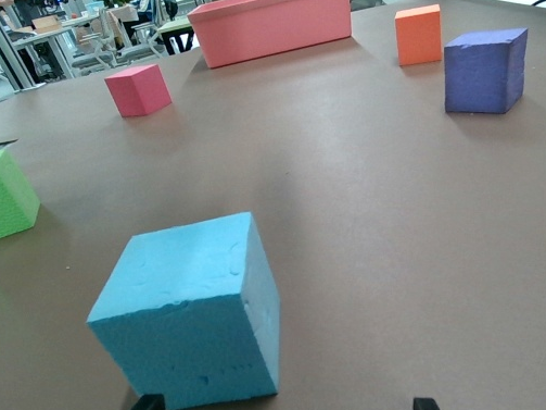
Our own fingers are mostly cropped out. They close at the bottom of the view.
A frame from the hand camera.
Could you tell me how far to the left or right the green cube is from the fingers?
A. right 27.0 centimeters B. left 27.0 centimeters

B. left 27.0 centimeters

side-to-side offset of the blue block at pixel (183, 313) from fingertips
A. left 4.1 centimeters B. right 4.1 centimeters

A. left 4.1 centimeters

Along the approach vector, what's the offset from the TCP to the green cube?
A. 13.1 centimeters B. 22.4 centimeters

B. 22.4 centimeters

